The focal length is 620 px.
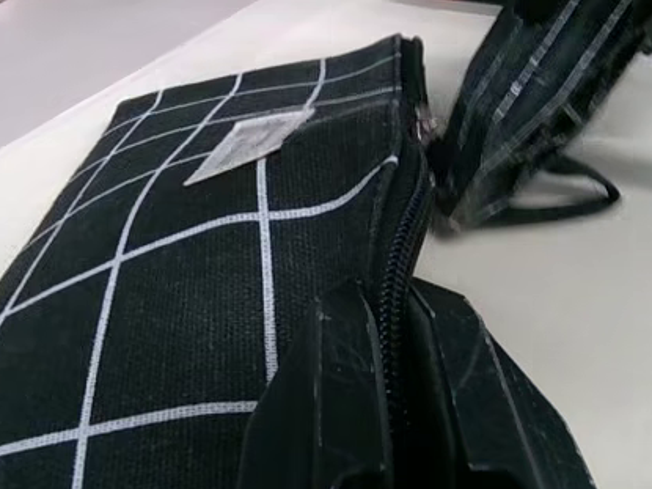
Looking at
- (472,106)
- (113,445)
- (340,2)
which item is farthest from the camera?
(340,2)

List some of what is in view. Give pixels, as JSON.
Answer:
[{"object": "pull cord", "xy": [569, 192]}]

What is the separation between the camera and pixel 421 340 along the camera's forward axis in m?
0.076

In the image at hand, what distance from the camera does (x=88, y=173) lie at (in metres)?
0.217

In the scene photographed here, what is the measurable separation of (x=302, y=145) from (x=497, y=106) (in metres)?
0.046

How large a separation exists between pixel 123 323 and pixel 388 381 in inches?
2.64

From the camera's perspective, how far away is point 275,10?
0.346 meters

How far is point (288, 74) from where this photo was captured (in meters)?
0.226

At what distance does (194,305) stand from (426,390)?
0.203 feet

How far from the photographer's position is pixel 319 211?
12.5 cm

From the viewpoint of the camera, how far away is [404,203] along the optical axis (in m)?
0.110

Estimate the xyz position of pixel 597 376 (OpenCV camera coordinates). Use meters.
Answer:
(0.059, 0.029, 0.132)

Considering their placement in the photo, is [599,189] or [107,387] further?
[599,189]

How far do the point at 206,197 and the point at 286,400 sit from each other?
0.295 ft

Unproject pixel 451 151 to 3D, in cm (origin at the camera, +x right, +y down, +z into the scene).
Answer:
(3.1, -2.2, 15.2)

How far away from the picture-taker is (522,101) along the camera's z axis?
0.142 metres

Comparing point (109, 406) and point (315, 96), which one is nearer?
point (109, 406)

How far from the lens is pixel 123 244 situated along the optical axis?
14.7 centimetres
